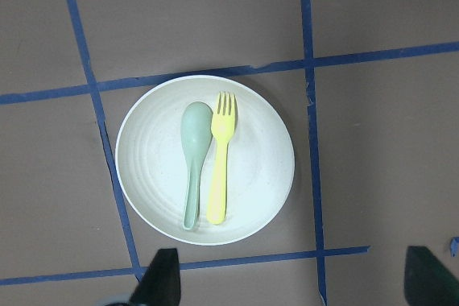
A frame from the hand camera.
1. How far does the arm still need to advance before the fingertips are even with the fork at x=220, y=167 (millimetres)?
275 millimetres ahead.
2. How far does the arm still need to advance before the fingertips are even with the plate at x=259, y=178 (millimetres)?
288 millimetres ahead.
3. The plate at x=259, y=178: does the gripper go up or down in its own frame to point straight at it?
Go down.
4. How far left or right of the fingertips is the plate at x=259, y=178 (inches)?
It comes to 1 inch left.
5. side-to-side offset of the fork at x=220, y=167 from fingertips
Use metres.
I'd say 0.07 metres left.
